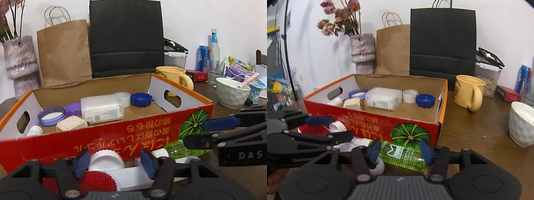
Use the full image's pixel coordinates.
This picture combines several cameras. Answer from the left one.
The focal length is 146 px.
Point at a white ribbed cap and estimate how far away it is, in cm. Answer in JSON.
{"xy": [105, 161], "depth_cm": 15.8}
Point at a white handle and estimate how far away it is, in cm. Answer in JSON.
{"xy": [134, 178], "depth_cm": 14.6}
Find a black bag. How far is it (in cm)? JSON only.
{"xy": [126, 40], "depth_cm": 44.2}
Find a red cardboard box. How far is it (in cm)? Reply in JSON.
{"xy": [58, 147], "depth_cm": 15.4}
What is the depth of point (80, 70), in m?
0.493
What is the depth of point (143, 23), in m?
0.419
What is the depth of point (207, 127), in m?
0.185
